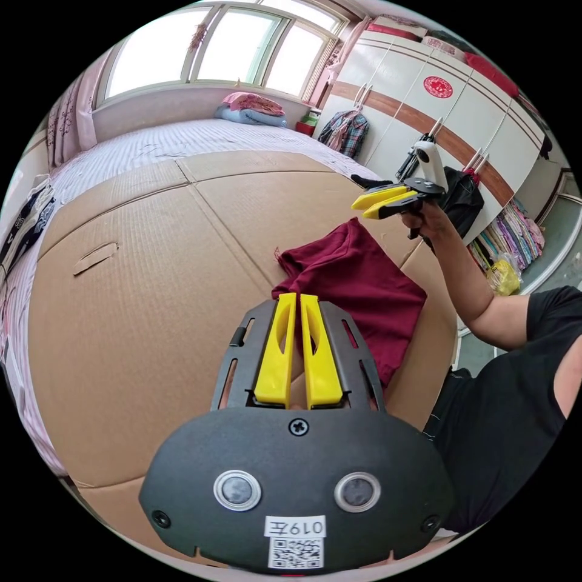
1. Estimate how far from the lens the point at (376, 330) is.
28.5cm
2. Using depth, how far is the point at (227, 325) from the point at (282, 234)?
24.1cm
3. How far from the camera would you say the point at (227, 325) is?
23.8cm
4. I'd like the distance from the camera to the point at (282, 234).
37.7cm
